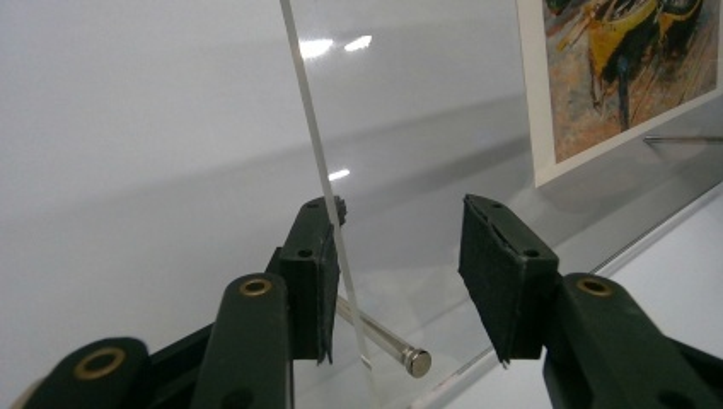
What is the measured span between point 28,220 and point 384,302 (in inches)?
6.02

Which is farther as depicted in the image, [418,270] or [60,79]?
[60,79]

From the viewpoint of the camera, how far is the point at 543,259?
7.3 centimetres

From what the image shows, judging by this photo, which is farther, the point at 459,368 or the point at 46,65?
the point at 46,65

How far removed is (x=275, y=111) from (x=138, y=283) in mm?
124

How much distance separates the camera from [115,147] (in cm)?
18.4

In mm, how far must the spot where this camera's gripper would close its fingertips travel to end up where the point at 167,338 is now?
95

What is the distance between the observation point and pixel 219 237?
0.544 ft

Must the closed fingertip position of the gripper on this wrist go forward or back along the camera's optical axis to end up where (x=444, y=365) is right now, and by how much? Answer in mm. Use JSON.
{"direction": "forward", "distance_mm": 32}

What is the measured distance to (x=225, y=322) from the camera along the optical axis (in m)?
0.06

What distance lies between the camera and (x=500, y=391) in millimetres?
150

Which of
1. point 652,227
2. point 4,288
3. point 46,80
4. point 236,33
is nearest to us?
point 4,288

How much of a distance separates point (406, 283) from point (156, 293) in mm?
105

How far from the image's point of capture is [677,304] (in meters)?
0.20

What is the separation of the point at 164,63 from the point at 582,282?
25.3cm

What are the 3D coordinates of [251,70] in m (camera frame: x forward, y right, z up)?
(0.245, -0.073, 0.089)

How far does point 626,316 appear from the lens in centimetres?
6.2

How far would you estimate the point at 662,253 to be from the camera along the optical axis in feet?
0.73

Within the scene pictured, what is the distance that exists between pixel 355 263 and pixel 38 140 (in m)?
0.16

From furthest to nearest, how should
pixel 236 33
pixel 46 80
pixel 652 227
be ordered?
pixel 236 33, pixel 652 227, pixel 46 80

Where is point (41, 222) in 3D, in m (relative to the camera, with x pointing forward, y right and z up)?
(0.153, -0.134, -0.007)

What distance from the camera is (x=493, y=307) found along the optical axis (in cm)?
8.5

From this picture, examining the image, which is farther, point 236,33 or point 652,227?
point 236,33

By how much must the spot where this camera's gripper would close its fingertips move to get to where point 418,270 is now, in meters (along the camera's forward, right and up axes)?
(0.063, 0.017, -0.024)

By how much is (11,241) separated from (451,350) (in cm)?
18.2

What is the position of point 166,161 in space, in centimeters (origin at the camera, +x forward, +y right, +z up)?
(18.5, -9.8, 2.2)

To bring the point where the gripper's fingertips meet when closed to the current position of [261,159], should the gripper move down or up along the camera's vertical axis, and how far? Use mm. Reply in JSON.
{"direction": "up", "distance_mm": 32}
